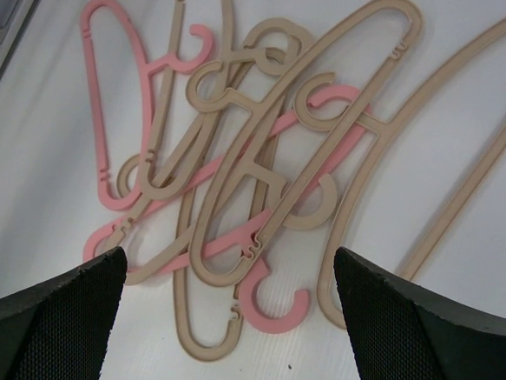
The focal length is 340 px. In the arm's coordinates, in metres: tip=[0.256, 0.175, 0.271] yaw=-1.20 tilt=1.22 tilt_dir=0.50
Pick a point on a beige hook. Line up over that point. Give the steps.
Beige hook: pixel (386, 131)
Spot straight below the gripper: (300, 293)
Gap right in the image ≈ 0.110 m
Gap up in the image ≈ 0.177 m
Image right, in the arm's axes = (cos(yaw), sin(yaw)) = (cos(-1.20), sin(-1.20)) = (0.362, -0.932)
Image up, in the arm's axes = (-sin(yaw), cos(yaw)) = (0.932, 0.362)
Move = gap right * image right + gap up * image up = 0.110 * (0.362, -0.932) + 0.177 * (0.932, 0.362) = (0.205, -0.038) m
Goal = tip + move = (0.256, 0.175) + (0.205, -0.038) = (0.461, 0.137) m
Distance to move = sqrt(0.205^2 + (-0.038)^2) = 0.208 m
Lined up before moving (within 0.02 m)? 0.208 >= 0.02, so no
